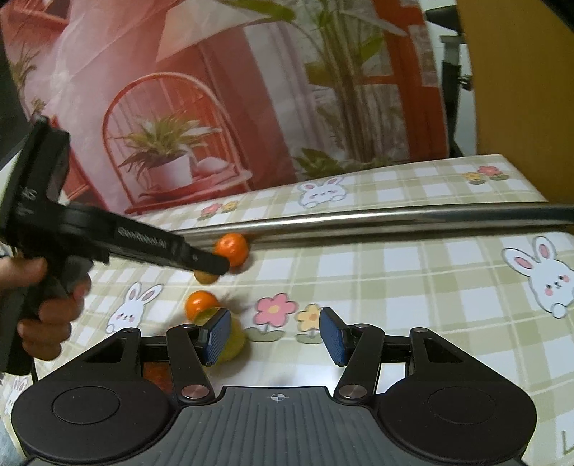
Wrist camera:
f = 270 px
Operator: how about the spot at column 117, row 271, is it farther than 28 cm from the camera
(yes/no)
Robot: yes
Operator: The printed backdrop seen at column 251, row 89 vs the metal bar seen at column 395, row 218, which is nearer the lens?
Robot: Looks like the metal bar.
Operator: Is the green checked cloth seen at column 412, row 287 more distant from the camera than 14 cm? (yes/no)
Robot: yes
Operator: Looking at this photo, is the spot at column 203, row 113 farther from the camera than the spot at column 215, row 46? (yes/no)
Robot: yes
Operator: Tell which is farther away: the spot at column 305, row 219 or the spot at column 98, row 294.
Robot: The spot at column 98, row 294 is deeper.
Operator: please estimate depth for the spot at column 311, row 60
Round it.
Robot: Close to 46 cm.
